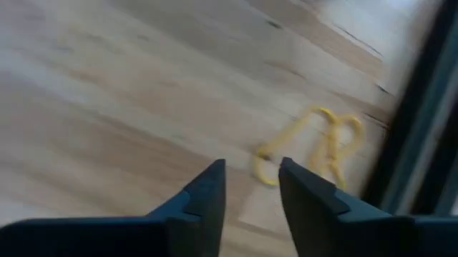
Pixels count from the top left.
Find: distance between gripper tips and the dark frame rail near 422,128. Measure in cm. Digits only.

14.9

